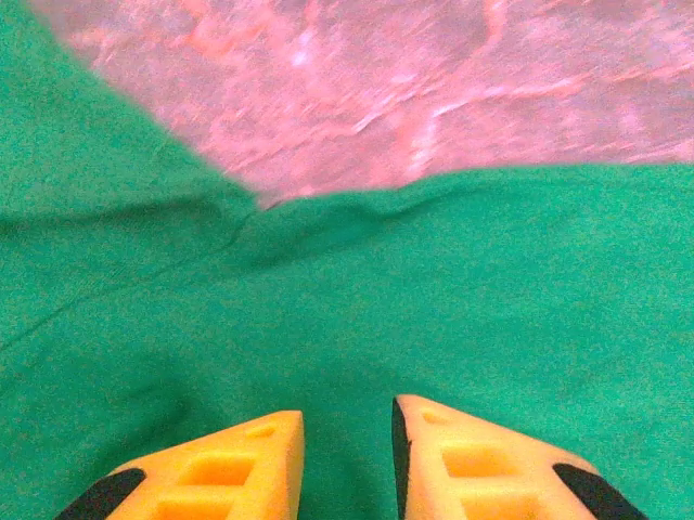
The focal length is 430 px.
From the look of it, the point at (330, 192) is 13.1 cm from the camera.
From where the picture was taken, the point at (294, 299) is about 12.4 cm away.
Of the point at (527, 359) and the point at (517, 469), the one with the larger depth is the point at (527, 359).
